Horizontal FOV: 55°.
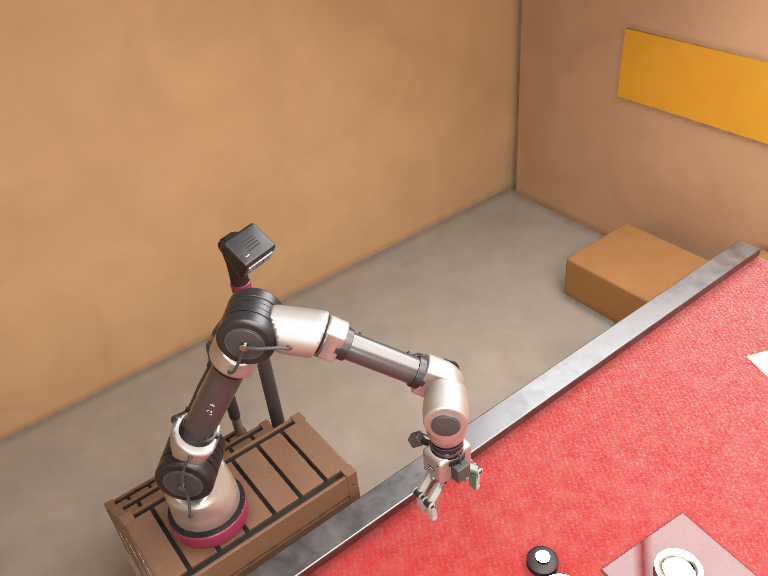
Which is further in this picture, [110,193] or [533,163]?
[533,163]

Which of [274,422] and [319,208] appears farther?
[319,208]

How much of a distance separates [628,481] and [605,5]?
7.889ft

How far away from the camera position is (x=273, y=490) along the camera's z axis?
1.727m

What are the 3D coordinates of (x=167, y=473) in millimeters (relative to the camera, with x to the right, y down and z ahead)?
(-445, 381, 1503)

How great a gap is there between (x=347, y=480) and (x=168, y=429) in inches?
62.11

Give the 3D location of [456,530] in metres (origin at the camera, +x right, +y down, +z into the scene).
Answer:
(0.170, 0.568, 1.712)

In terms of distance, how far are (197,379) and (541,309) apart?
5.406 ft

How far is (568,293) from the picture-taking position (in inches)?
140.42

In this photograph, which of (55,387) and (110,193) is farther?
(55,387)

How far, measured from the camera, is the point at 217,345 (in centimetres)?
132.0

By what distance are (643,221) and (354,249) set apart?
149.4 centimetres

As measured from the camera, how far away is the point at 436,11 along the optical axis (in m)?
3.533

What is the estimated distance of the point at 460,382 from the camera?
4.430 ft

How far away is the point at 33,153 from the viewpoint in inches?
105.46

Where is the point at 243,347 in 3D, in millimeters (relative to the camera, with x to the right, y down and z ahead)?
(-245, 104, 1275)

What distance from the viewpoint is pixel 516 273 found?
3.769 m

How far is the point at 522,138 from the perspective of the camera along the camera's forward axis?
4.168 m

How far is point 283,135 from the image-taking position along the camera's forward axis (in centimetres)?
330.9

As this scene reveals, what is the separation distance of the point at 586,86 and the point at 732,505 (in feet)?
8.085

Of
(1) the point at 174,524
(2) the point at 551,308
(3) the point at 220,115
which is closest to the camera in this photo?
(1) the point at 174,524

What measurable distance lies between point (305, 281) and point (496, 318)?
100.4 centimetres

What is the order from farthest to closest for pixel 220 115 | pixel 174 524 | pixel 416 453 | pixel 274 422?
pixel 220 115 > pixel 416 453 > pixel 274 422 > pixel 174 524
